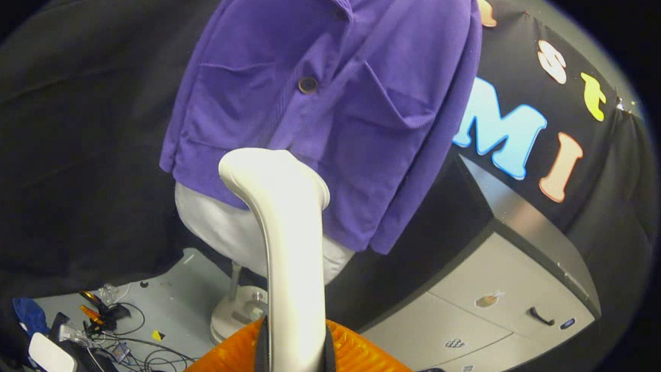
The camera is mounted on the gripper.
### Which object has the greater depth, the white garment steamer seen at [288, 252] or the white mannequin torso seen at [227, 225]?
The white mannequin torso.

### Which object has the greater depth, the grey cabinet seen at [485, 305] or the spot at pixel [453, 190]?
The spot at pixel [453, 190].

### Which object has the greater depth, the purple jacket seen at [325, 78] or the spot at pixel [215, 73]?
The spot at pixel [215, 73].

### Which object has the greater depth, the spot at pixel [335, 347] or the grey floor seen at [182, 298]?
The grey floor seen at [182, 298].

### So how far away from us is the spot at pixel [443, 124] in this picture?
25.5 cm.

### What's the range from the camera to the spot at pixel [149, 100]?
60.2 cm.

